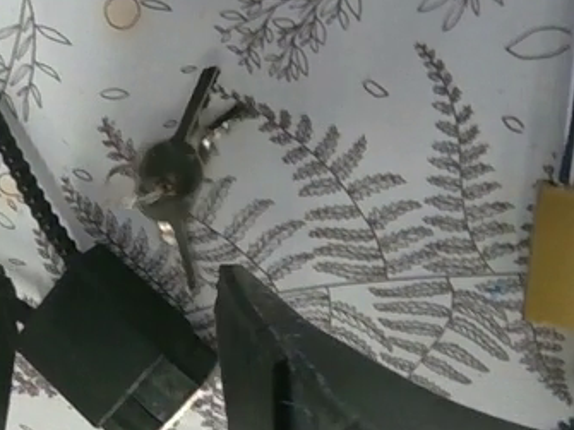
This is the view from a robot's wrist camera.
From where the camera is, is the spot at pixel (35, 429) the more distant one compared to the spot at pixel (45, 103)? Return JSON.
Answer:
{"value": true}
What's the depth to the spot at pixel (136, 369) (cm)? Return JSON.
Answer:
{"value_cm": 16.9}
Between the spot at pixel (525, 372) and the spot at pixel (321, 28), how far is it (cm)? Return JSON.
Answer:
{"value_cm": 8.2}
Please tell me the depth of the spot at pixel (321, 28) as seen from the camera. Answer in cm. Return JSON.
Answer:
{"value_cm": 15.2}
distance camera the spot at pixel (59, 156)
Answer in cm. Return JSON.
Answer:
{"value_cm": 17.7}
